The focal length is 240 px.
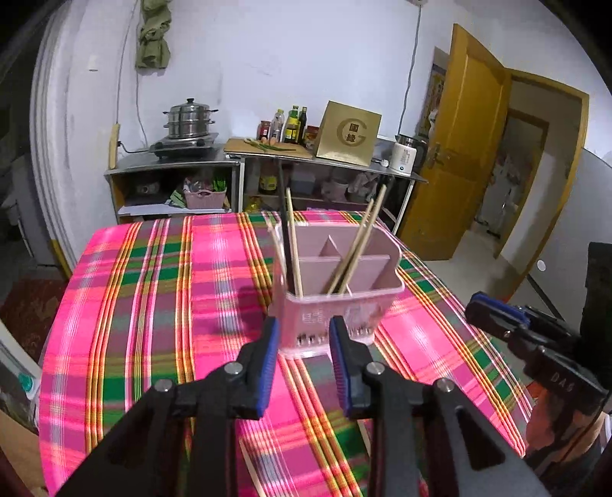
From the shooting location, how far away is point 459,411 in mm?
52

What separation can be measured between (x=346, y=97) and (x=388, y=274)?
4.957 ft

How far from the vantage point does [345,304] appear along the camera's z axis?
24.8cm

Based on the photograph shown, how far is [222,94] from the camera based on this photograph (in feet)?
3.698

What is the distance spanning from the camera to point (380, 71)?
1165 mm

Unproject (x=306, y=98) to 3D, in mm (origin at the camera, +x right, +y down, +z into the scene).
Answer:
(24, -1059, 1251)

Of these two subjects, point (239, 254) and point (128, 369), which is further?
point (239, 254)

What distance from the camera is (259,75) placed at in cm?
109.9

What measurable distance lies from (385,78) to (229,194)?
4.433 ft

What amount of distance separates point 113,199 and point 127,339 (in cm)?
113.9

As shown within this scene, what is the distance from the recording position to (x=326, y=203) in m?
1.573

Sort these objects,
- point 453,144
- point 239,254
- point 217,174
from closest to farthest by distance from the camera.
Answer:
point 239,254 → point 217,174 → point 453,144

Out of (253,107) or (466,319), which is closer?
(466,319)

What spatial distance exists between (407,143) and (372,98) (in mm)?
504

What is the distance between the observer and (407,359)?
0.302m

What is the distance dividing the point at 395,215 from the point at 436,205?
0.379 metres

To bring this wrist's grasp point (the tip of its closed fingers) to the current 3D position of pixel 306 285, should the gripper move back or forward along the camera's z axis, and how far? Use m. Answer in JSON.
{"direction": "forward", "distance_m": 0.142}

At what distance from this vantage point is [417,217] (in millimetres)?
1524

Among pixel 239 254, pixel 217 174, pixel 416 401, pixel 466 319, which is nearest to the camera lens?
pixel 416 401

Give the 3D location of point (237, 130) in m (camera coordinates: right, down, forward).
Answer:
(-0.421, -0.846, 1.302)

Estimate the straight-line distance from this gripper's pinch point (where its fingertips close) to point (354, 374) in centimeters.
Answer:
5.7

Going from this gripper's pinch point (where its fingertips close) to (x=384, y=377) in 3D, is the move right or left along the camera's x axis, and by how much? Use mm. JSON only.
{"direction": "right", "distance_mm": 29}

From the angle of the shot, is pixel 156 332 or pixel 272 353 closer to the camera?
pixel 272 353

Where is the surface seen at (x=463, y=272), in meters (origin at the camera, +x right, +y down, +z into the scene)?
(1.536, 0.094, 1.878)

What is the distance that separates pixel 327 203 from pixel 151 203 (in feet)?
3.703

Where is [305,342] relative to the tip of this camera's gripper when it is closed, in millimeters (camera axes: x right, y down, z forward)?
(4, 65, 151)

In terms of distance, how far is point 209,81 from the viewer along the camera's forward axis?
1046mm
